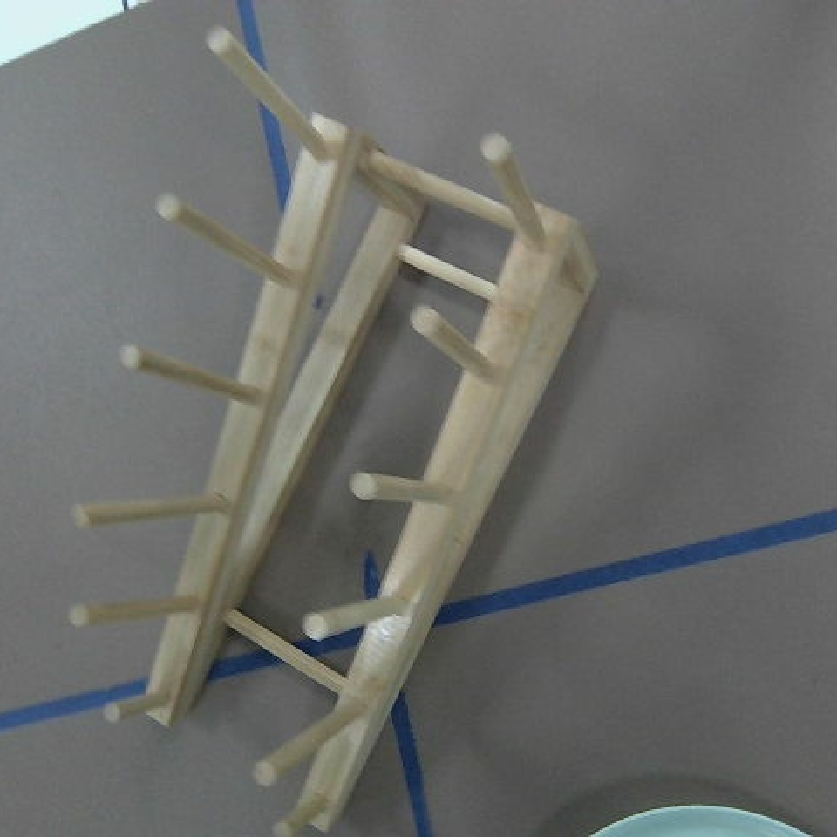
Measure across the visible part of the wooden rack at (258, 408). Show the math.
True span ≈ 30.8 cm
Edges: (189, 706), (399, 161)
Span in pixels = √((399 - 189)² + (706 - 161)²) = 584 px
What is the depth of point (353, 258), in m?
0.448
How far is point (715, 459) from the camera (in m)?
0.390
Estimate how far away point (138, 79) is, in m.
0.497
